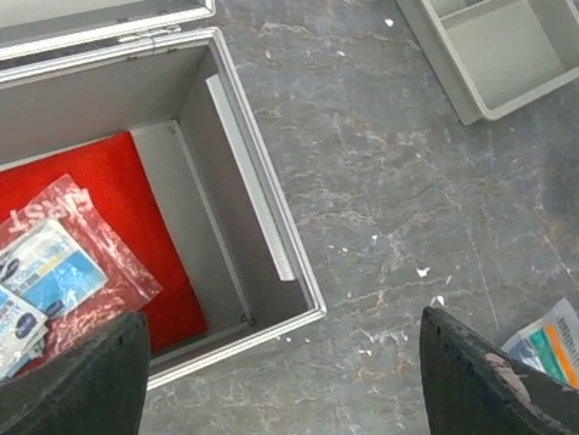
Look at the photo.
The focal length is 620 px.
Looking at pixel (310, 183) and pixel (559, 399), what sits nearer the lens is pixel (559, 399).
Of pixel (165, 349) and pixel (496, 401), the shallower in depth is pixel (496, 401).
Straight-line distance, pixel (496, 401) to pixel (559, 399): 0.9 cm.
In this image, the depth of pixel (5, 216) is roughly 35.8 cm.
